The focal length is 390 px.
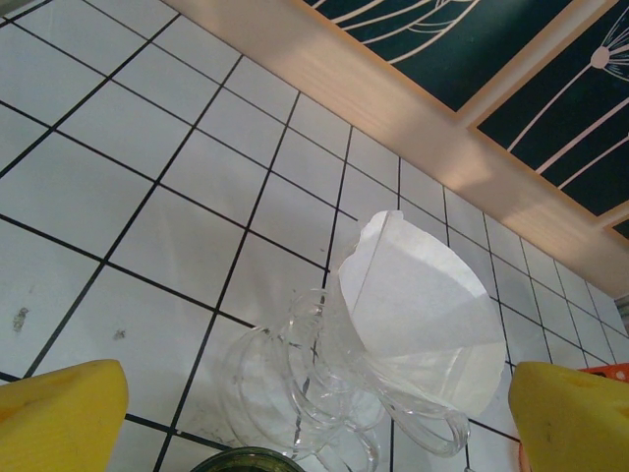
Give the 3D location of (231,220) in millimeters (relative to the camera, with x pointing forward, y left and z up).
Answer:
(402, 84, 18)

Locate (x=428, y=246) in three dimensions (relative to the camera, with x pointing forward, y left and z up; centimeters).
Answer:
(22.1, -6.6, -0.5)

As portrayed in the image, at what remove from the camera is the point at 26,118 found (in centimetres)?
34.1

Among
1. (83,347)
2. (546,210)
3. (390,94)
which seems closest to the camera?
(83,347)

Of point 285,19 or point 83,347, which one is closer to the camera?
point 83,347

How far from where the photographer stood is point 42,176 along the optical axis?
1.055 ft

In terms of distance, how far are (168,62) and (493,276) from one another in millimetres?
564

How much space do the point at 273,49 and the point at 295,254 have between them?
327 mm

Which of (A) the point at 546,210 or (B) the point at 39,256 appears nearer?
(B) the point at 39,256

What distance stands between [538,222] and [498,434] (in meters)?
0.436

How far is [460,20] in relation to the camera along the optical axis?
19.75 inches

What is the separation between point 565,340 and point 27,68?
0.811 metres

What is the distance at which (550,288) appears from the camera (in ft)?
2.306

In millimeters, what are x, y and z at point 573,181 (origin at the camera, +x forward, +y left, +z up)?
(651, -441, 96)

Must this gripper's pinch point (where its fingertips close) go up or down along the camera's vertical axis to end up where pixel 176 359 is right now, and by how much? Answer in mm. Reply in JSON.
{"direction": "down", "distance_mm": 60}

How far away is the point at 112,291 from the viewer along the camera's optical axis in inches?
11.94

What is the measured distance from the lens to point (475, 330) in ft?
0.735

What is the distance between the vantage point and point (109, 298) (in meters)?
0.299

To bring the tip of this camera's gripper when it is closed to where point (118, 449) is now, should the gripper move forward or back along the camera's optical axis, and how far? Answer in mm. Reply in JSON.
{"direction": "forward", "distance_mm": 159}

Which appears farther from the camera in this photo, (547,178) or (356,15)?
(547,178)

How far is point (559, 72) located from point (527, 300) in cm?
34.8

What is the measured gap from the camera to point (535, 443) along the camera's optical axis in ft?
0.277

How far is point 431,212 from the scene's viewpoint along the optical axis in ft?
2.039

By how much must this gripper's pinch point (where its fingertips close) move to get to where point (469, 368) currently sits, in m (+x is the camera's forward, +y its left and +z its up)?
(0.116, -0.084, -0.036)

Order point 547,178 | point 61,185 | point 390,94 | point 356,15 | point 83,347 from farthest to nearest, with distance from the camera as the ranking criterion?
point 547,178 > point 390,94 > point 356,15 > point 61,185 > point 83,347

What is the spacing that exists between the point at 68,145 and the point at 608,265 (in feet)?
3.082

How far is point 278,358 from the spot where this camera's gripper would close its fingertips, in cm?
26.5
